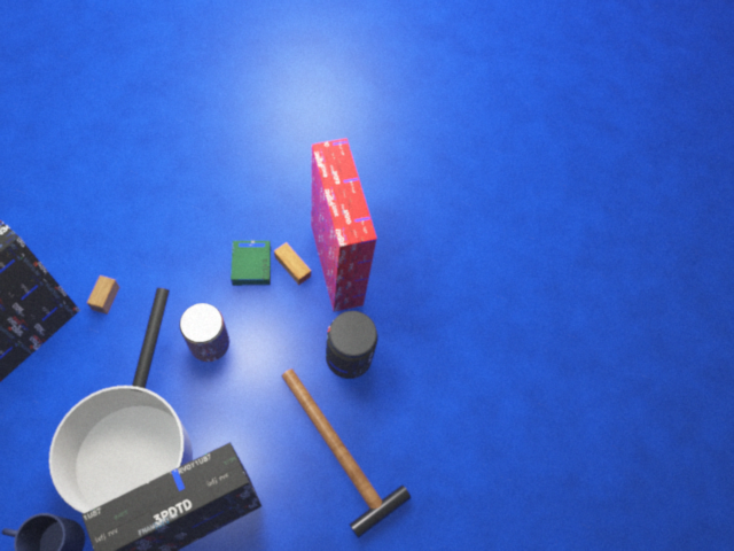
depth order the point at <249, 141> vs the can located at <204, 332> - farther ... the point at <249, 141>
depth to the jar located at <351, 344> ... 3.7 ft
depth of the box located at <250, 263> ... 4.2 ft
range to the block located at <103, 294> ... 4.1 ft
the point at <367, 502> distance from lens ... 3.7 ft
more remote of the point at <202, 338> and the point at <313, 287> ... the point at <313, 287>
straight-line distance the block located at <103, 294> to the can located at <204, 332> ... 0.8 ft
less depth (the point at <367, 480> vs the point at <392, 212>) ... the point at <367, 480>
